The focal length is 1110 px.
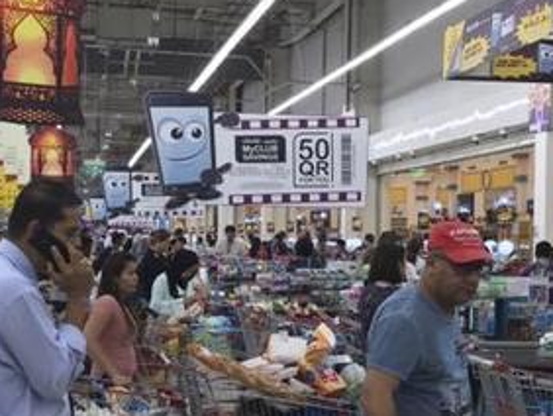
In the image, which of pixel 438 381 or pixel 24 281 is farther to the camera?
pixel 438 381

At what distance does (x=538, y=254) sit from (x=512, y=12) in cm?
279

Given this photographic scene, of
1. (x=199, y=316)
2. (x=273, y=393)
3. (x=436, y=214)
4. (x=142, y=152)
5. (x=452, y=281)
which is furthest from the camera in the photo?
(x=142, y=152)

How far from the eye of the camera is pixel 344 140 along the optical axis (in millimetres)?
12671

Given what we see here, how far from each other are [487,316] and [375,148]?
17025 mm

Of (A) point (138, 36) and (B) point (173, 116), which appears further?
(A) point (138, 36)

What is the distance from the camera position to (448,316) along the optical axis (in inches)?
141

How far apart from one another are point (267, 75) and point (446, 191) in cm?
1256

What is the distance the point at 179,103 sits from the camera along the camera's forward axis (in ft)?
39.8

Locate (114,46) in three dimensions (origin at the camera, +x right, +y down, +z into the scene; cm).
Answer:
(-379, -377, 2625)

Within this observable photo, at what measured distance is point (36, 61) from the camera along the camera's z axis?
9464 millimetres

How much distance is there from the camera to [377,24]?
79.0 ft

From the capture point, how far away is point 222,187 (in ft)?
40.7

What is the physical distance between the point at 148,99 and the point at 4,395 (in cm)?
981

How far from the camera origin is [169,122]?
12.1 meters

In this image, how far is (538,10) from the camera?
903 cm

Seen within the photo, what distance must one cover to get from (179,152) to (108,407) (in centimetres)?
668

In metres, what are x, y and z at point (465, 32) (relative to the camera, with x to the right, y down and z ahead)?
(1.83, -1.69, 10.81)

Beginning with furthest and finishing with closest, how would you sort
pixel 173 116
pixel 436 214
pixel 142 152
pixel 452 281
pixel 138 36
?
pixel 142 152 > pixel 138 36 > pixel 436 214 > pixel 173 116 > pixel 452 281

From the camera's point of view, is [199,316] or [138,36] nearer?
[199,316]

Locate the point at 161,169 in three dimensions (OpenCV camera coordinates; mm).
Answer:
(-1254, -413, 12162)

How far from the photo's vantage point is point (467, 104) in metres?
19.3

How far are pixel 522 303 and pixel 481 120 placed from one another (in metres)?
11.0
